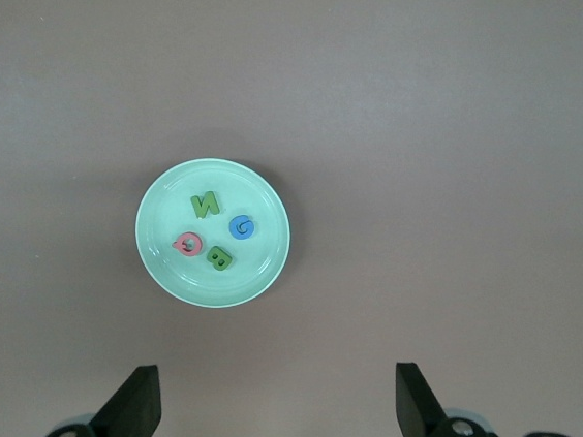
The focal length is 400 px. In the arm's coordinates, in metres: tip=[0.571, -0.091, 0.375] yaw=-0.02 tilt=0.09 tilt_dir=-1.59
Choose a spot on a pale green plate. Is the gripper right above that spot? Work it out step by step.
Pale green plate: at (157, 233)
Going straight down, the gripper lands at: (292, 210)
Gap right in the image ≈ -0.180 m
Gap up in the image ≈ -0.028 m
Image right, in the arm's axes = (cos(yaw), sin(yaw)) = (cos(-0.02), sin(-0.02)) = (1.000, -0.020)
Image up, in the arm's axes = (-sin(yaw), cos(yaw)) = (0.020, 1.000)
Move = gap right * image right + gap up * image up = -0.180 * (1.000, -0.020) + (-0.028) * (0.020, 1.000) = (-0.181, -0.024) m
Goal = tip + move = (0.571, -0.091) + (-0.181, -0.024) = (0.390, -0.115) m
Distance to move = sqrt((-0.181)^2 + (-0.024)^2) = 0.183 m
Lined up (within 0.02 m)? 0.183 >= 0.02, so no
